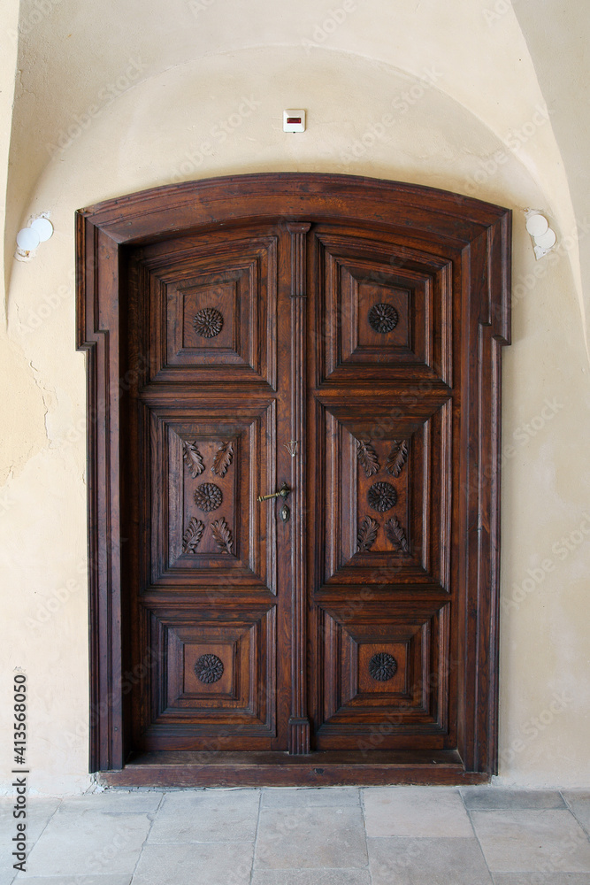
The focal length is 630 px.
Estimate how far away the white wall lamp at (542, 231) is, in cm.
278.3
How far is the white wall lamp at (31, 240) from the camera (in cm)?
276.0
